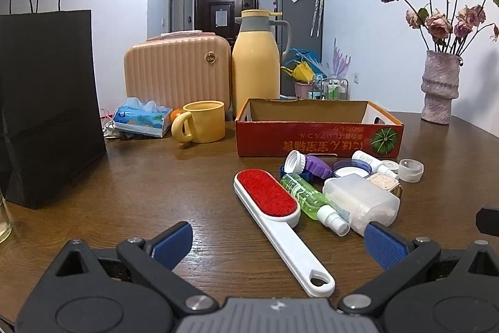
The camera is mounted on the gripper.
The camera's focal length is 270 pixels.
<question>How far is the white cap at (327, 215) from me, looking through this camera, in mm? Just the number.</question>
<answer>306</answer>
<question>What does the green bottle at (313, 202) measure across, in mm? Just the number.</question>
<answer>32</answer>
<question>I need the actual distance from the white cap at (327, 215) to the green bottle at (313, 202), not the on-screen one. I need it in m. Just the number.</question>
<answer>0.028</answer>
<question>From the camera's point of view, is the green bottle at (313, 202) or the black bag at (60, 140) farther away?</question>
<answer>black bag</answer>
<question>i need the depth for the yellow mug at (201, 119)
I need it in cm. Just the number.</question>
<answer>55.9</answer>
